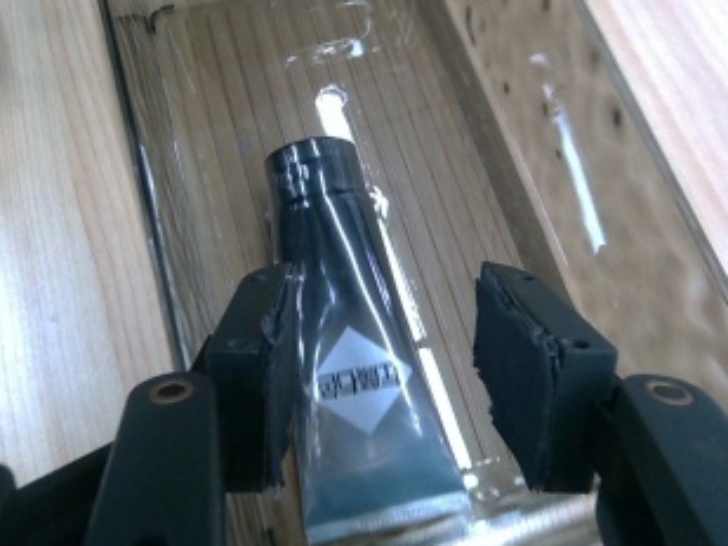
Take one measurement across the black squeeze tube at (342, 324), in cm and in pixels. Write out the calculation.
Real span ≈ 13.4 cm
Edge pixels: (300, 143), (389, 526)
Span in pixels = sqrt((389 - 300)^2 + (526 - 143)^2) = 393 px
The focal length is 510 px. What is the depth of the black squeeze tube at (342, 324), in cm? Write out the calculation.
Distance from the camera = focal length * real span / span in pixels = 510 * 13.4 / 393 = 17.4 cm
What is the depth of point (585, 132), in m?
0.184
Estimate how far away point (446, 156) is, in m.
0.236
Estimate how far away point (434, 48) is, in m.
0.250
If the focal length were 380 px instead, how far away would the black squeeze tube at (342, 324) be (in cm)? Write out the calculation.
Distance from the camera = focal length * real span / span in pixels = 380 * 13.4 / 393 = 13.0 cm
